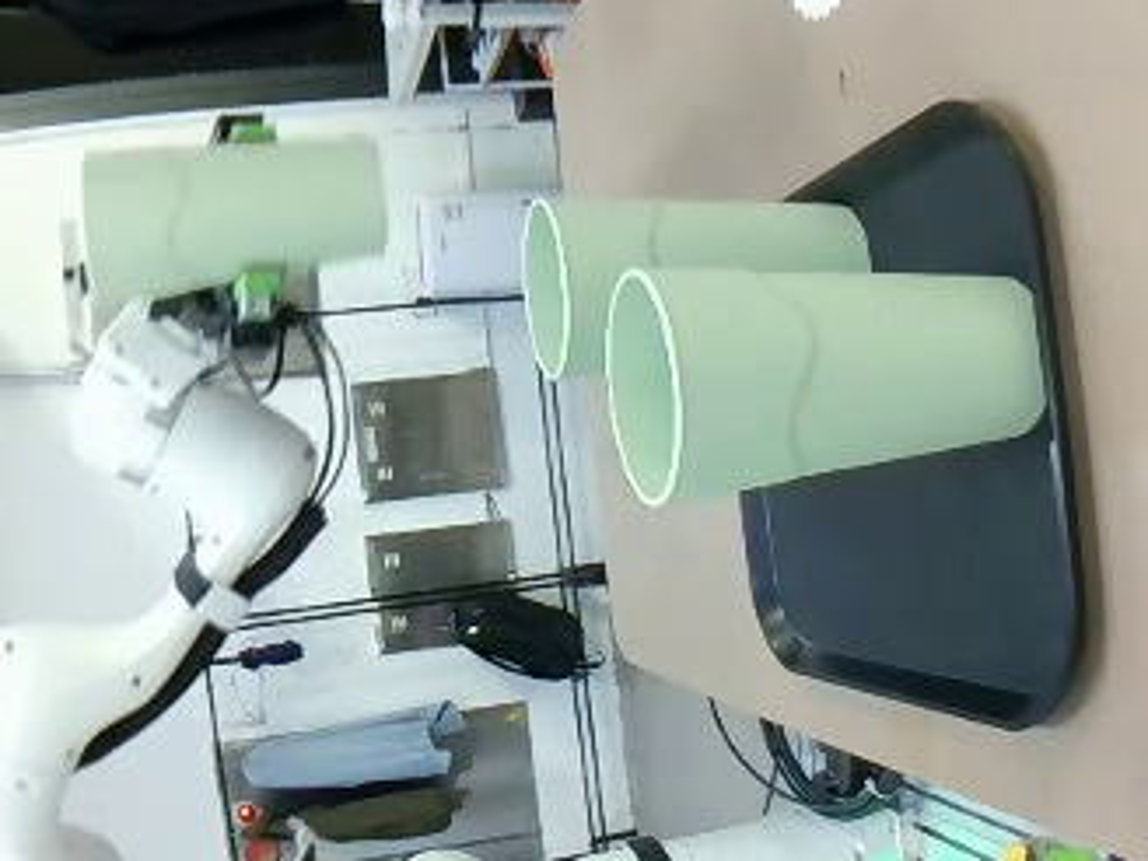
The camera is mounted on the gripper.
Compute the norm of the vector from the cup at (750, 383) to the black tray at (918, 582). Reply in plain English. A straight line from the cup at (750, 383) to the black tray at (918, 582) would be 216 mm long.
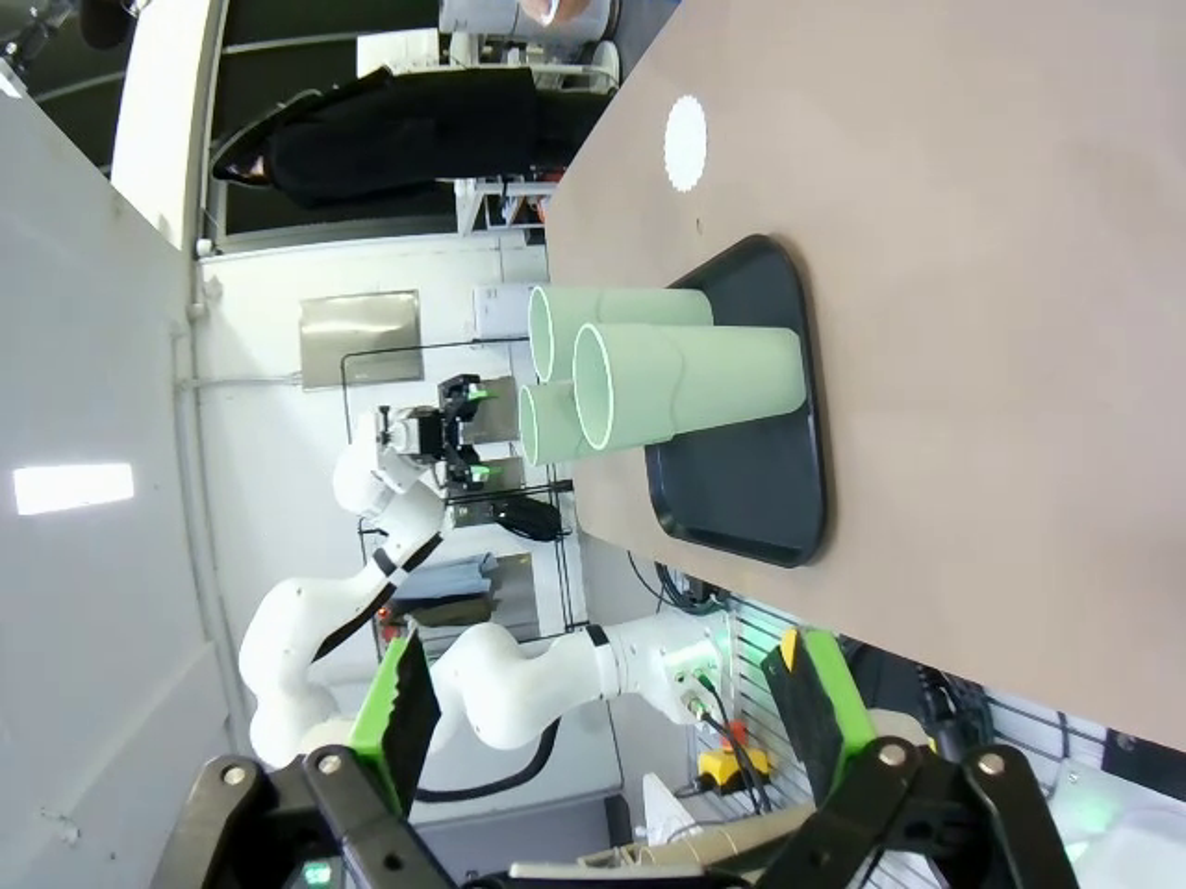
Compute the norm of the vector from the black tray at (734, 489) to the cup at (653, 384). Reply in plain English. A straight line from the black tray at (734, 489) to the cup at (653, 384) would be 218 mm long.
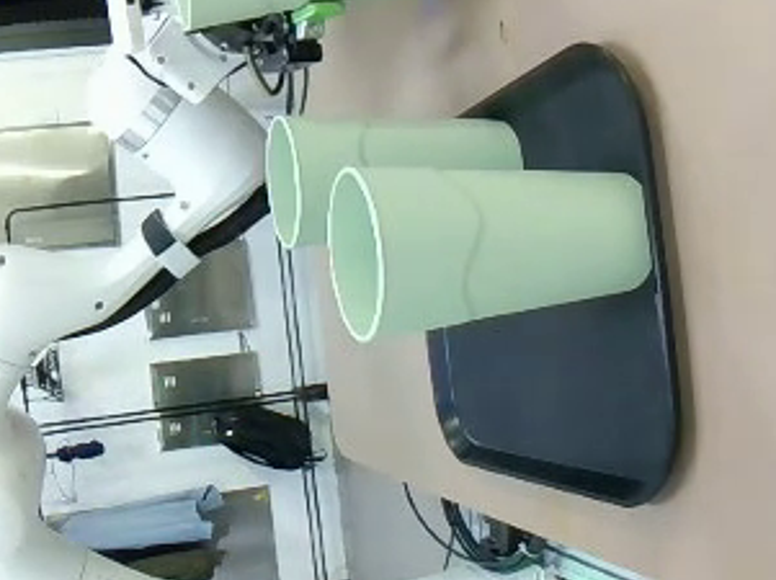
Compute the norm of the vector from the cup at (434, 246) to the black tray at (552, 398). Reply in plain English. A straight line from the cup at (434, 246) to the black tray at (552, 398) would be 220 mm long.
